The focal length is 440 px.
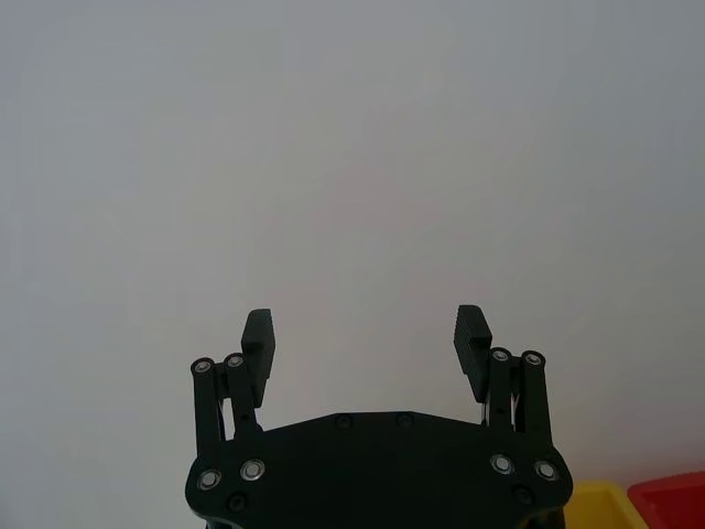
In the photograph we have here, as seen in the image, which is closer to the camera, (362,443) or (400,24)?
(362,443)

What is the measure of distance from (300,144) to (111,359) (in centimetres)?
26.0

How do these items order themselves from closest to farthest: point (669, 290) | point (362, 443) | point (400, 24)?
point (362, 443) → point (400, 24) → point (669, 290)

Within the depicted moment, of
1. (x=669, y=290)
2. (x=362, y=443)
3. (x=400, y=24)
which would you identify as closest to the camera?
(x=362, y=443)

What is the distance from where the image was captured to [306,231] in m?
0.361

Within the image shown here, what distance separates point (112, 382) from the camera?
15.68 inches

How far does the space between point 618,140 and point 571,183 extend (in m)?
0.048

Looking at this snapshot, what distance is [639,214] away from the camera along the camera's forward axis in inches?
14.03

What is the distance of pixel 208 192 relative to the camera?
0.354 metres

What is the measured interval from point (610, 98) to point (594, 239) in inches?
4.39

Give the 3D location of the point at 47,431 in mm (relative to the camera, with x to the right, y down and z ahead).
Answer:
(-291, 158, 410)

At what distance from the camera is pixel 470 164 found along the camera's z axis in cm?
34.6

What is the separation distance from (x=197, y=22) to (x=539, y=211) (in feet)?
0.995

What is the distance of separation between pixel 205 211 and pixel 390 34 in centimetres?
20.0

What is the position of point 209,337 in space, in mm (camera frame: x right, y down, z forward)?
(-126, 64, 386)

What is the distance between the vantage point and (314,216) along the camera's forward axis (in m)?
0.358

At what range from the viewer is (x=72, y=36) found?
32.3 centimetres

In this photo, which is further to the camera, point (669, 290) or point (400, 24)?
point (669, 290)

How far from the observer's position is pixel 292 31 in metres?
0.320

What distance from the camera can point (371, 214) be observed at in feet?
1.171

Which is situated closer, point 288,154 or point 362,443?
point 362,443

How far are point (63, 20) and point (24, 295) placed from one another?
0.757 ft

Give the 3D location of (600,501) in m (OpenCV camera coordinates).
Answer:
(0.221, 0.209, 0.380)
